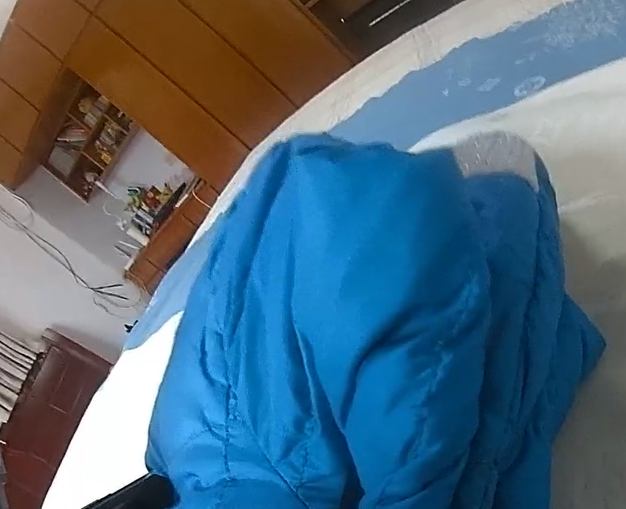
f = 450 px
What's the z-distance of the jacket near [352, 365] from the camera? In m, please. Round it.
0.09 m
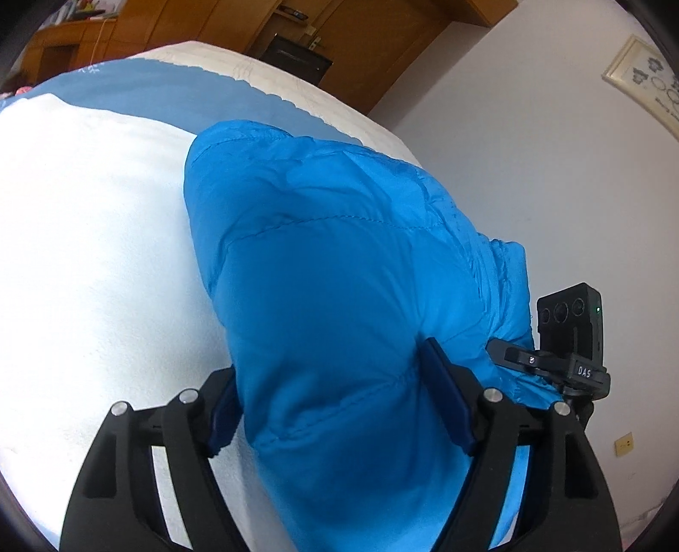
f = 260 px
What's the z-distance of the paler blue sheet near [177, 86] from the camera? In m, please. Round it.
0.23 m
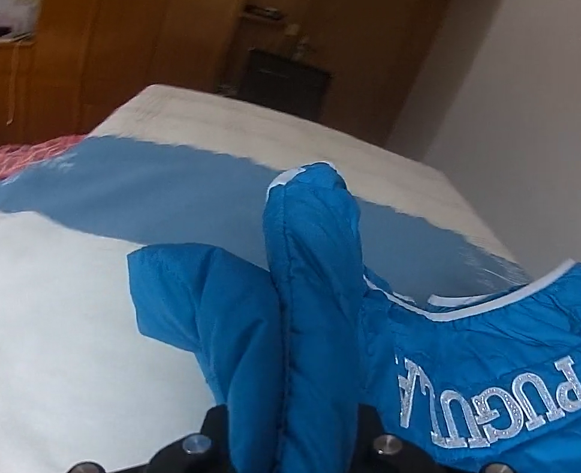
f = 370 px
What's the z-distance of the spot at pixel [79, 3] from the camera? In m, please. Round it.
1.34 m
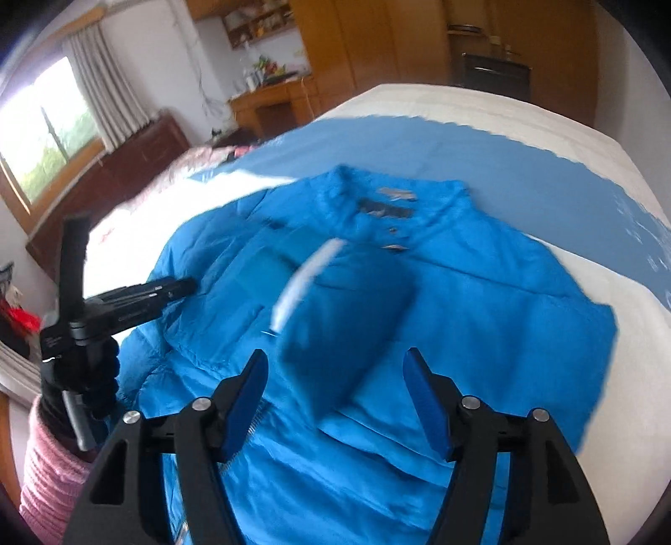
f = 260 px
What's the z-distance of the collar near [390, 201] from the camera? In m, please. Round it.
0.28 m
